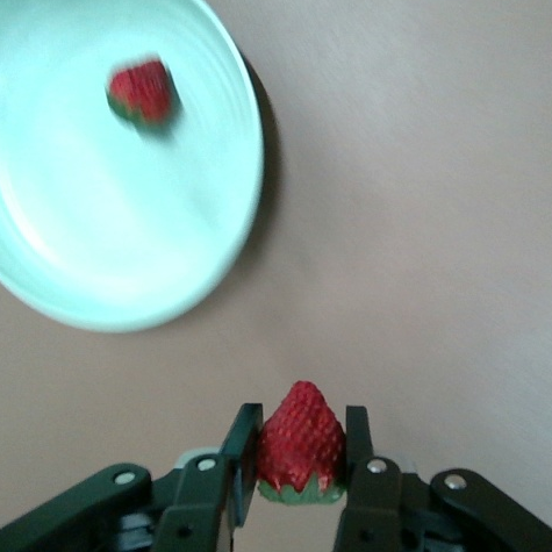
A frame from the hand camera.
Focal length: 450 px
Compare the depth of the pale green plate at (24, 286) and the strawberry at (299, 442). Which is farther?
The pale green plate
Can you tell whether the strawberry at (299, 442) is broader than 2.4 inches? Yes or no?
No
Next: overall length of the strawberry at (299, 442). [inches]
Approximately 1.5 inches
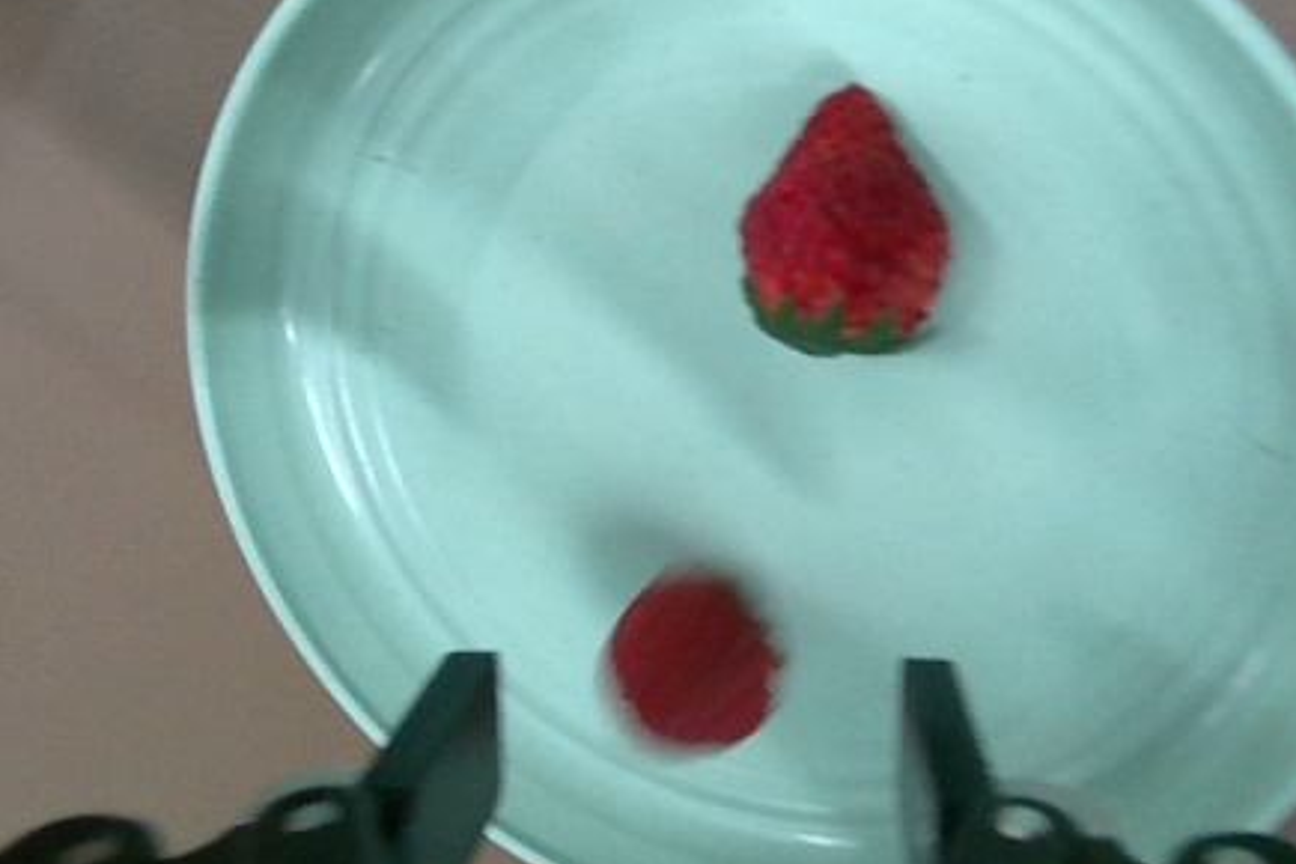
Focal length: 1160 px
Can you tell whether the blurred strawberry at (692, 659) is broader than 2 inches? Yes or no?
No
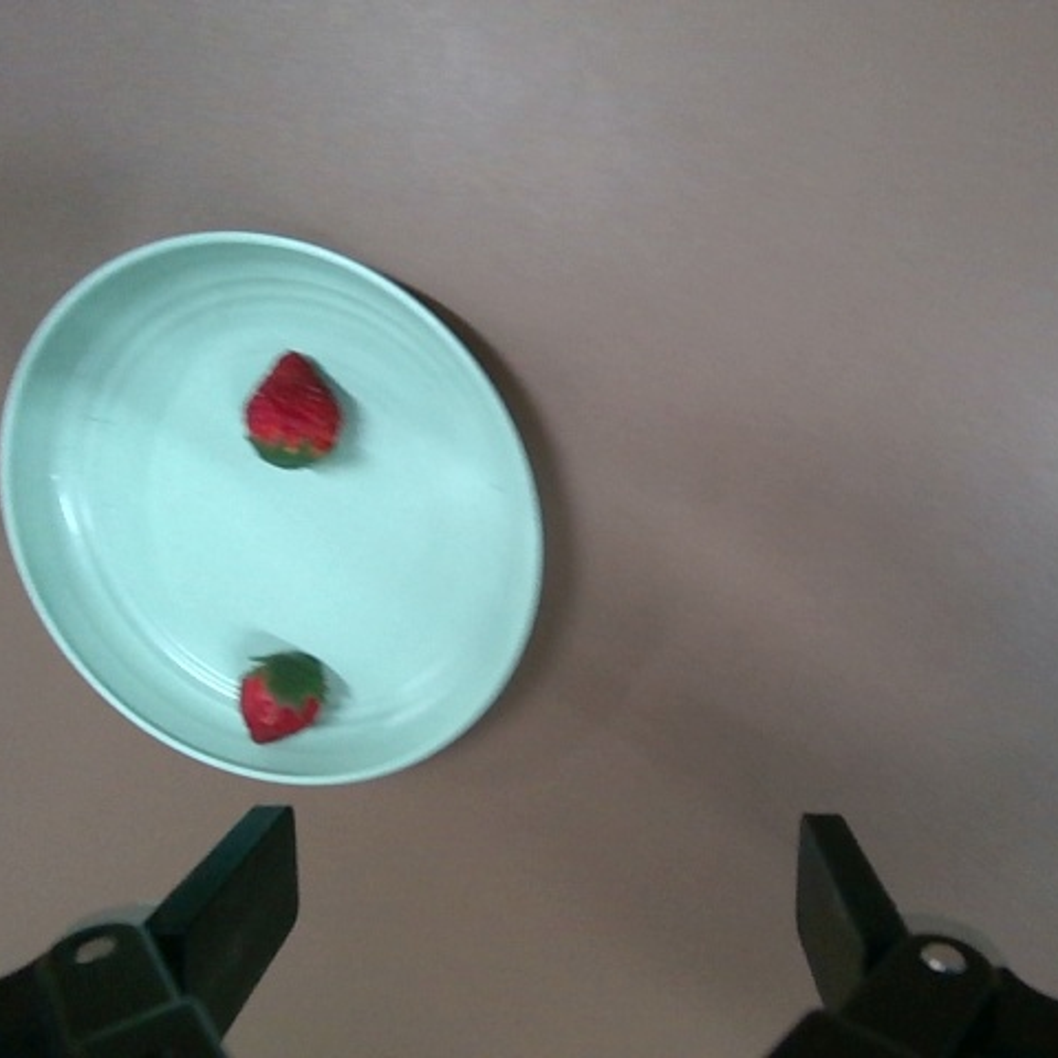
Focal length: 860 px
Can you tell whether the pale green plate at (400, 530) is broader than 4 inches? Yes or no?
Yes
